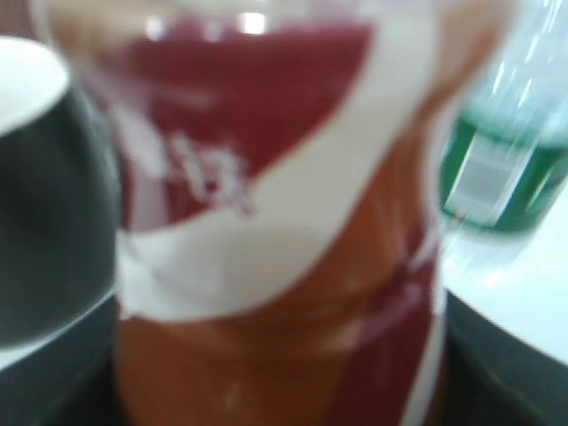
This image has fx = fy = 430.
the spot at <471, 228> camera depth (centimeters) = 19.1
the spot at <529, 385> camera depth (centimeters) = 6.3
the spot at <71, 347> camera depth (centimeters) = 7.7
the spot at <498, 185> camera depth (centimeters) = 17.3
the spot at <544, 183> camera depth (centimeters) = 16.9
the spot at <31, 181> camera depth (centimeters) = 14.5
